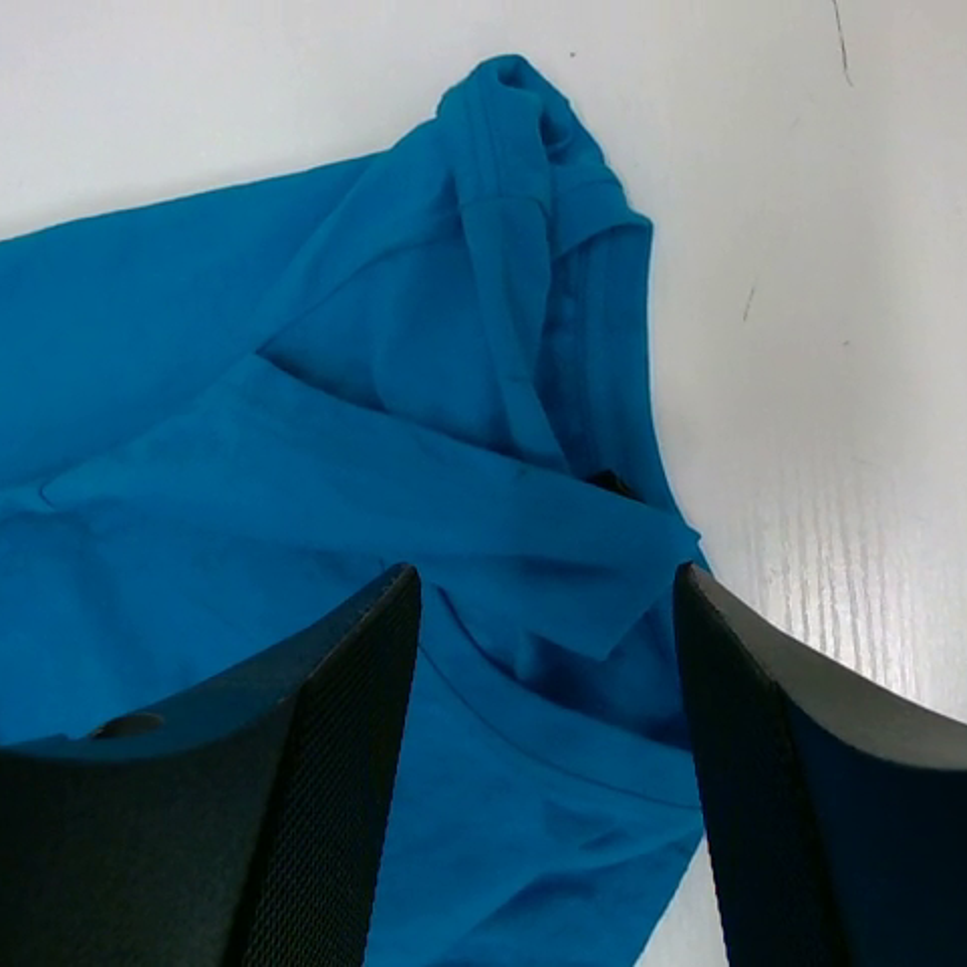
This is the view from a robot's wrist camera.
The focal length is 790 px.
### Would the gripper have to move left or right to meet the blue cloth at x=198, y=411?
Left

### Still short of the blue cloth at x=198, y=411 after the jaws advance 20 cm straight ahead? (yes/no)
No

